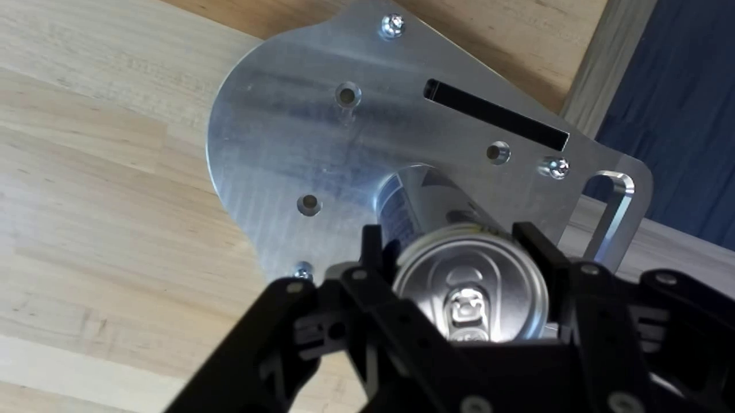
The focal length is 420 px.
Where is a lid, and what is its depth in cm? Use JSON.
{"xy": [471, 279], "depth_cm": 13.9}
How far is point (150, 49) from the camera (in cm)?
23.7
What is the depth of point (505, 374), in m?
0.088
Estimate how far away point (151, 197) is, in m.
0.256
